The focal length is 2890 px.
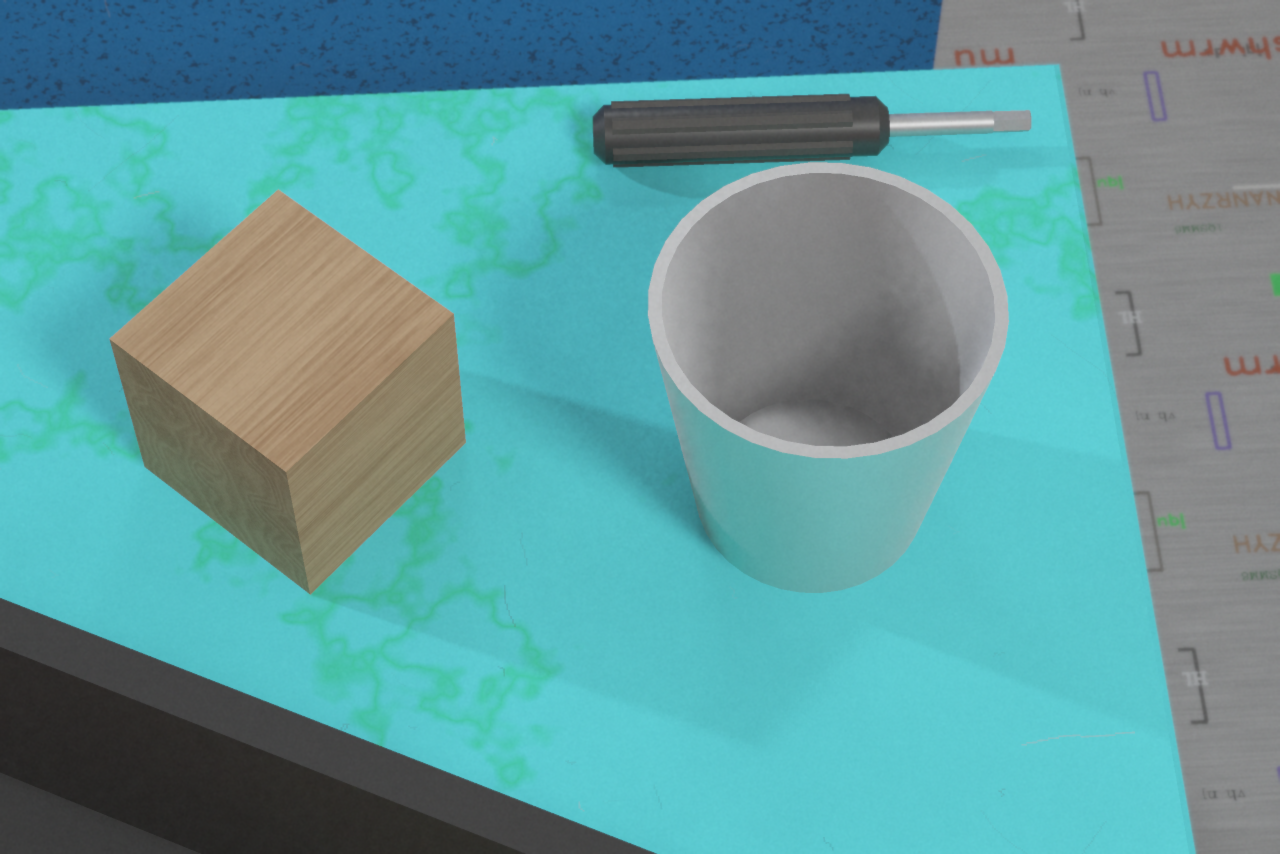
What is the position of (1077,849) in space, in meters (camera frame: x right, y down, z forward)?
(0.099, 0.096, 0.653)

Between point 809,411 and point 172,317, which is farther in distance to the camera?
point 809,411

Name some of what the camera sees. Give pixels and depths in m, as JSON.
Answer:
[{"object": "cup", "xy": [823, 360], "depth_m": 0.703}, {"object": "screwdriver", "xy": [771, 129], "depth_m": 0.746}]

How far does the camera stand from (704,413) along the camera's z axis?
2.038ft

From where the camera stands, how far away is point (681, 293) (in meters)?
0.655

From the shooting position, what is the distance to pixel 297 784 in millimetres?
591

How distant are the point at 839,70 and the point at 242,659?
0.487 meters

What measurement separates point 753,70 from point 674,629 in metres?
0.448

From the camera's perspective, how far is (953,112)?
75.4 cm

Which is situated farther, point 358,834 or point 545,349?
point 545,349

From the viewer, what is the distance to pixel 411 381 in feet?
2.188

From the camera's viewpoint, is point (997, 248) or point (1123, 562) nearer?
point (1123, 562)

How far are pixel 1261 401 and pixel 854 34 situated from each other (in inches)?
31.48

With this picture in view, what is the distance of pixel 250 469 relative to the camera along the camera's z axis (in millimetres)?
656

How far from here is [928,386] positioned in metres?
0.684

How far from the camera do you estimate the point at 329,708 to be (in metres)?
0.672

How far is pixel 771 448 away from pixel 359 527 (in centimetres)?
12.1

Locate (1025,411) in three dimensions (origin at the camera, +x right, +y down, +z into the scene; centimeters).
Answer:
(9.6, -0.4, 71.7)
